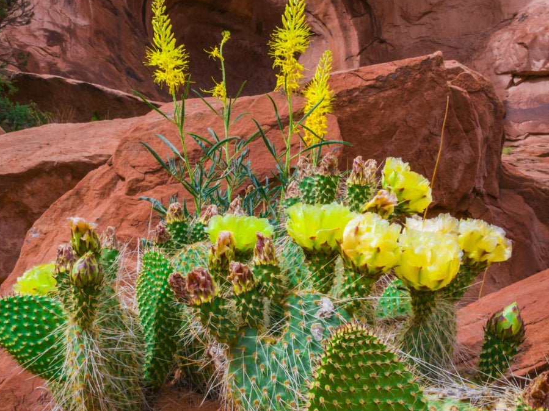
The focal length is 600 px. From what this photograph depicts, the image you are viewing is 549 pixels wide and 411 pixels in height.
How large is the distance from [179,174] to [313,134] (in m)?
0.57

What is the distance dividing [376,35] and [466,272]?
43.6ft

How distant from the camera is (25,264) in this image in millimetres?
2920

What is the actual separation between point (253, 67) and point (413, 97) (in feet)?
52.4

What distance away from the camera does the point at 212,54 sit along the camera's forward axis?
239 cm

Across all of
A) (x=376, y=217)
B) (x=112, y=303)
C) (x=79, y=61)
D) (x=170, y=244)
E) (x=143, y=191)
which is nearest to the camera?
(x=376, y=217)

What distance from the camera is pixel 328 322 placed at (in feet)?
4.28

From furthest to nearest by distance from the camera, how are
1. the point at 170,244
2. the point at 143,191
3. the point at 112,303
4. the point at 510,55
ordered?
the point at 510,55 > the point at 143,191 > the point at 170,244 > the point at 112,303

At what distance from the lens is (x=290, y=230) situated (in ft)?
4.63

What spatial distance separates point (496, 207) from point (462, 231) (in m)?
3.66

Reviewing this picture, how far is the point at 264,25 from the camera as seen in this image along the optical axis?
18.8m

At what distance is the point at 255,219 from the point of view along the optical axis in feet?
5.14

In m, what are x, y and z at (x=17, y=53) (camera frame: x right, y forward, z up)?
(-5.54, 12.70, 3.27)

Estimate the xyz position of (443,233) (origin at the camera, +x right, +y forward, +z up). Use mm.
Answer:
(384, 1376, -64)

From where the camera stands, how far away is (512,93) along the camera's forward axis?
38.5ft

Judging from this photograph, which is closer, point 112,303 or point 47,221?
point 112,303

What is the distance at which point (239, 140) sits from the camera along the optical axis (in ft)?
8.85

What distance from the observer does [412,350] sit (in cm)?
142

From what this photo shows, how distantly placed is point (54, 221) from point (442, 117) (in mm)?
2485

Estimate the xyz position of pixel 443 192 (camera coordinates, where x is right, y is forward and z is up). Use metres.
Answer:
(1.13, 4.02, 0.08)

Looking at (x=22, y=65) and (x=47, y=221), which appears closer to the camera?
(x=47, y=221)

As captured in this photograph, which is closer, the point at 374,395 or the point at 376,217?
the point at 374,395

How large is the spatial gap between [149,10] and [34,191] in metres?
13.8
